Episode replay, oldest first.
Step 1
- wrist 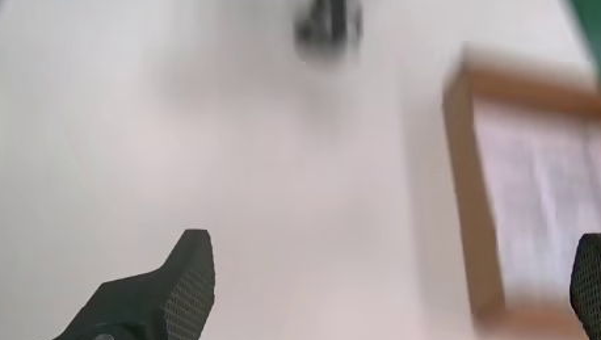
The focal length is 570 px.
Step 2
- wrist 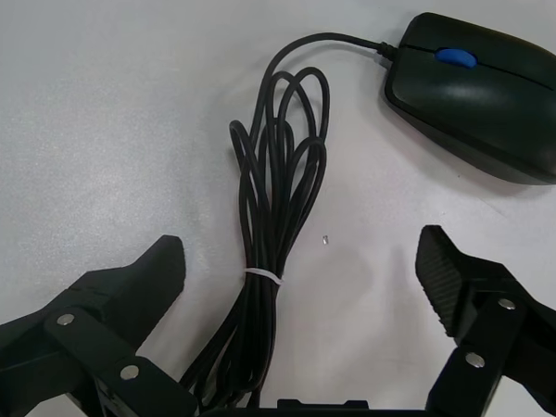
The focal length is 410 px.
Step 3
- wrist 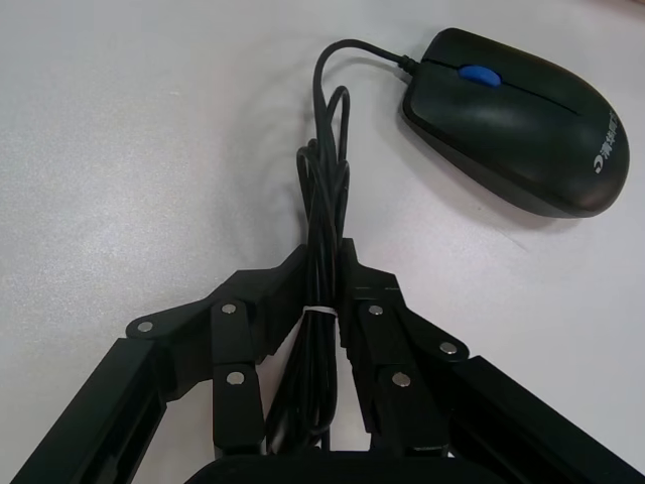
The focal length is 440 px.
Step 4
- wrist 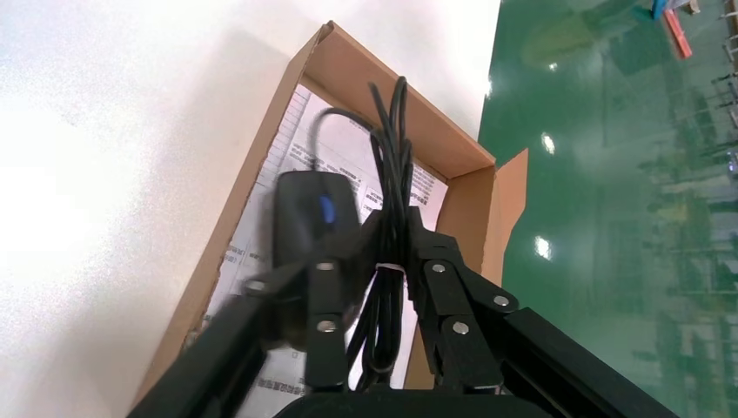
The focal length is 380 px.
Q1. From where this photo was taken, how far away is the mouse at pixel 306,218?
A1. about 8.5 inches

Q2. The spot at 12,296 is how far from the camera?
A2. about 6.5 inches

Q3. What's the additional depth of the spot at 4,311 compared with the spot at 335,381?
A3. about 3.5 inches

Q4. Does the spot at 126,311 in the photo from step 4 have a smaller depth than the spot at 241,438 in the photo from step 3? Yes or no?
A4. no

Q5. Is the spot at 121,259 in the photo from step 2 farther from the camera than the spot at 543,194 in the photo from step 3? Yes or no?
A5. no

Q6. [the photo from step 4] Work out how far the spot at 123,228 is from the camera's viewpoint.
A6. about 7.5 inches

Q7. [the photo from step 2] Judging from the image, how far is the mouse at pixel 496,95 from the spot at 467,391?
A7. about 6.2 inches

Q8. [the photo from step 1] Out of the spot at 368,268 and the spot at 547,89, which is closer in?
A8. the spot at 368,268

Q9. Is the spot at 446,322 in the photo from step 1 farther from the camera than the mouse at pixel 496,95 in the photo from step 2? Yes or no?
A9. yes

